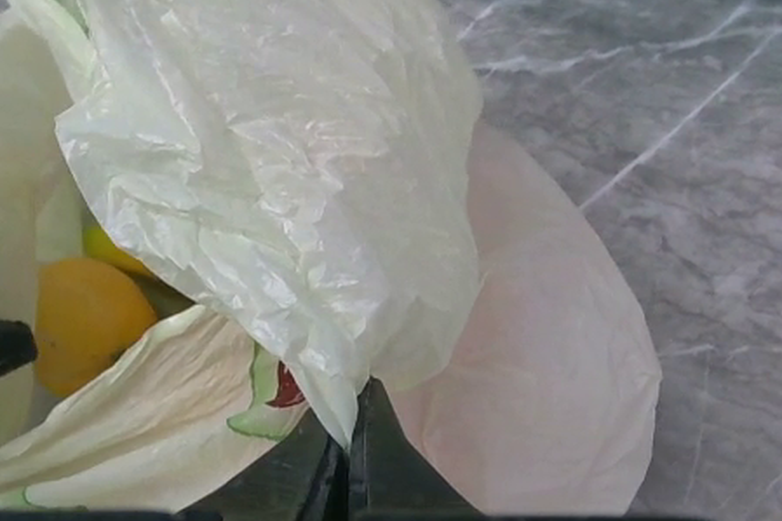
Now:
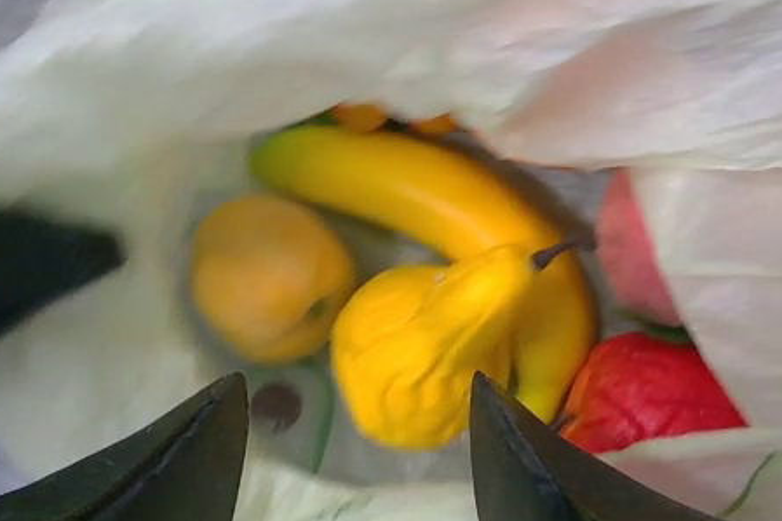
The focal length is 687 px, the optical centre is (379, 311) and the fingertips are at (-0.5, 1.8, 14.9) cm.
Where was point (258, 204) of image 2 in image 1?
[89, 264]
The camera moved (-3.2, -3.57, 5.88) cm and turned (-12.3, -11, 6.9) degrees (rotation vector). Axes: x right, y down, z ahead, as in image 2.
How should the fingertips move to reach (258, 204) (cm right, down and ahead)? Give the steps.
In image 1: (89, 264)
Lens distortion: small
Without the rotation = (89, 264) rotated by (12.3, 11, -6.9) degrees = (216, 146)
Disparity in y = 146 - 204 = -58 px
Pixels from centre = 146 - 311 = -165 px
Depth = (focal length × move down - pixels from centre × move ahead) / disparity = (687 × (-3.57) - (-165) × 5.88) / (-58) = (-2452.59 - (-970.2)) / (-58) = -1482.39 / (-58) = 25.6 cm
Right of the camera = (x - centre x) × depth / focal length = (258 - 379) × 25.6 / 687 = -4.5 cm
Down from the camera = (y - centre y) × depth / focal length = (204 - 311) × 25.6 / 687 = -4.0 cm
Offset = (right, down, depth) - fingertips = (-4.5, -4.0, 25.6) - (-0.5, 1.8, 14.9) = (-4.0, -5.8, 10.7) cm
Would the fingertips close on that exact spot? no
